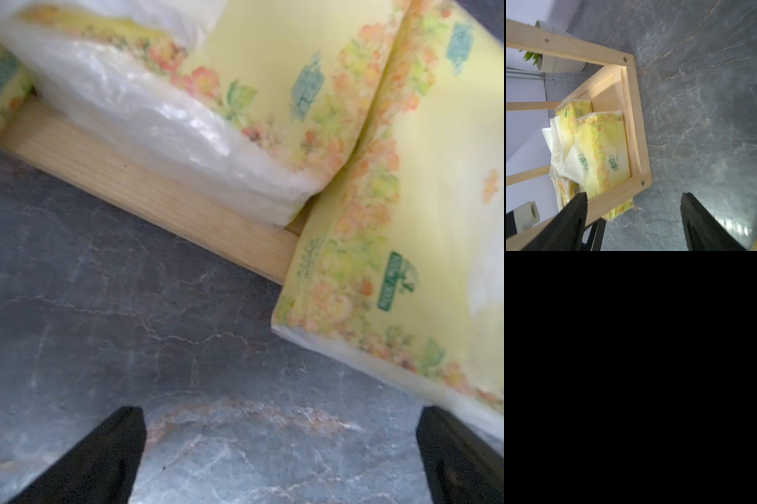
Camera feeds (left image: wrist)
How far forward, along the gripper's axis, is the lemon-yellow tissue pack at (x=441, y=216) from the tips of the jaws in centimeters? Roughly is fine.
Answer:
About 2 cm.
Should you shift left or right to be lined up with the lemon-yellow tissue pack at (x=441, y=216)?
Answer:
Right.
